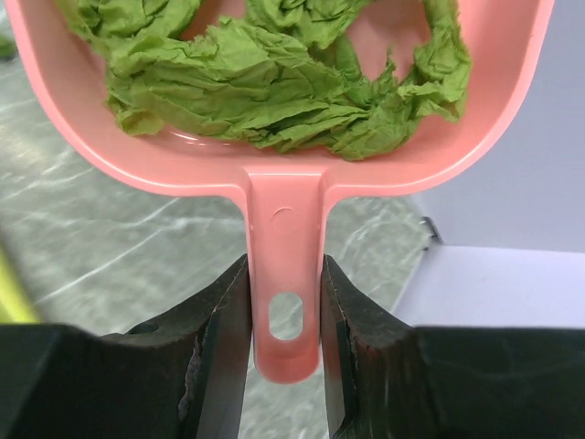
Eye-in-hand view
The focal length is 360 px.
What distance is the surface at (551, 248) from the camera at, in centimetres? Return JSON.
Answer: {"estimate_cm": 52.6}
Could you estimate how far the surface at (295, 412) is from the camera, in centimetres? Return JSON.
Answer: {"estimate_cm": 51.6}
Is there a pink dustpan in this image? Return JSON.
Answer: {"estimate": true}
